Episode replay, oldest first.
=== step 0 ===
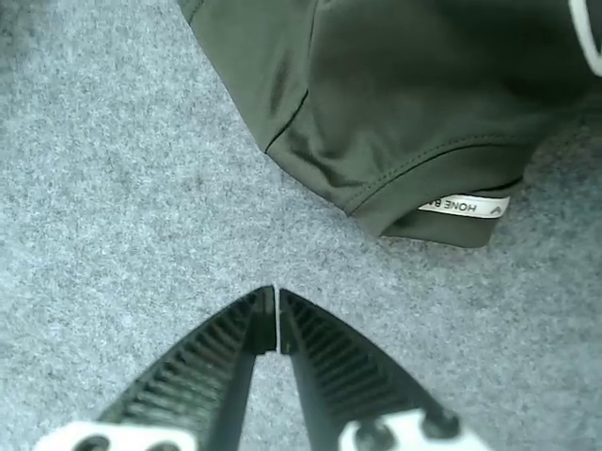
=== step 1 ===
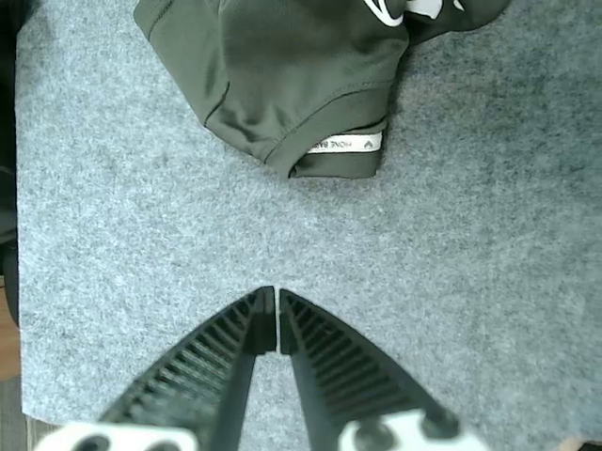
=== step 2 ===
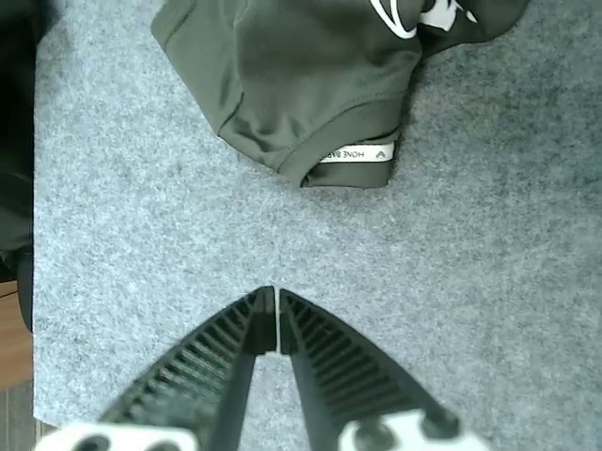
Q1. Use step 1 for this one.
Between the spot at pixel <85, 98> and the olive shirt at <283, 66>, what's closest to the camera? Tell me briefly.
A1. It's the olive shirt at <283, 66>.

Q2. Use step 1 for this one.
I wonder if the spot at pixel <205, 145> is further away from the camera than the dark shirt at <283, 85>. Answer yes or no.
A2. yes

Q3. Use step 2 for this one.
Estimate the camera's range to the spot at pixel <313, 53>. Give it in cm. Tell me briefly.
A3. I'd estimate 24.3 cm.

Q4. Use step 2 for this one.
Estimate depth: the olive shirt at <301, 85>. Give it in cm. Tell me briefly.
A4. Somewhere near 25.9 cm.

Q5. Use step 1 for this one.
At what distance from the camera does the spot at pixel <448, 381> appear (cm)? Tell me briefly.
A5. 26.7 cm.

